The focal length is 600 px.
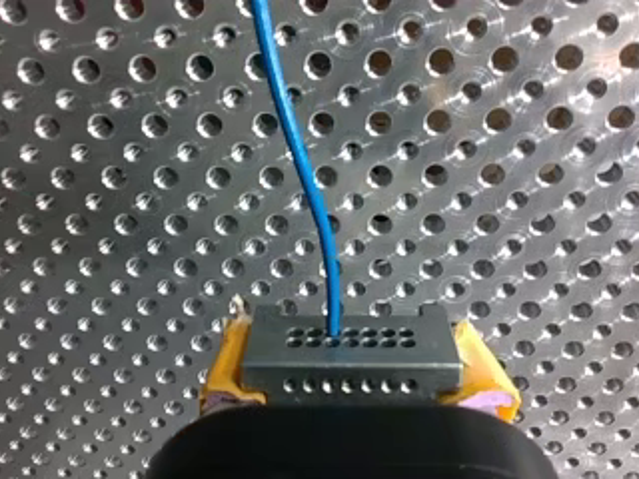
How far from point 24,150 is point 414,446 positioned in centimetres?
20.4

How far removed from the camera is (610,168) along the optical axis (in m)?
0.21

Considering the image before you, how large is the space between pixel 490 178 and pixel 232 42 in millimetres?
101

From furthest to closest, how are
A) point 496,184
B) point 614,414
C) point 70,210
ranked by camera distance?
point 614,414, point 70,210, point 496,184

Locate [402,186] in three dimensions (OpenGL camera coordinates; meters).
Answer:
(0.031, 0.019, -0.221)

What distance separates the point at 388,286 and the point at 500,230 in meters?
0.05

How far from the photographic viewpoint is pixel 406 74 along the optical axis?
200 mm

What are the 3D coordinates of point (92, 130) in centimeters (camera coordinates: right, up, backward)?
(-8.2, 3.9, -22.3)

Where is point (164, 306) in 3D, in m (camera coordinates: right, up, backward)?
(-0.066, -0.029, -0.261)

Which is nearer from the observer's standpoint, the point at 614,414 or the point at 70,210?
the point at 70,210

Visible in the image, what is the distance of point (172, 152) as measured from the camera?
0.734 feet

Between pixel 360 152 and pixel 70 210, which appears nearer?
pixel 360 152

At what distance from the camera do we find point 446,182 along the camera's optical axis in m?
0.22

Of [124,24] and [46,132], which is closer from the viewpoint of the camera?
[124,24]

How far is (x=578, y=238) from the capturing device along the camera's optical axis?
0.22 meters

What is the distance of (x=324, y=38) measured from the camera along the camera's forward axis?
0.20 metres

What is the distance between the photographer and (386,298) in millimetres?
246

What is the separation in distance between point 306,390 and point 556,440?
20.3 cm

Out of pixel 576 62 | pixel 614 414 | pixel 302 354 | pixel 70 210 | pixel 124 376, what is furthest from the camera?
pixel 124 376

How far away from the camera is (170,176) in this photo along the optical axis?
0.763ft

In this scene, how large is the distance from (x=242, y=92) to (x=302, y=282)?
7.9 centimetres

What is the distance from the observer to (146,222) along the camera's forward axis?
0.788 ft

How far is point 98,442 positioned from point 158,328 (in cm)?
8.8
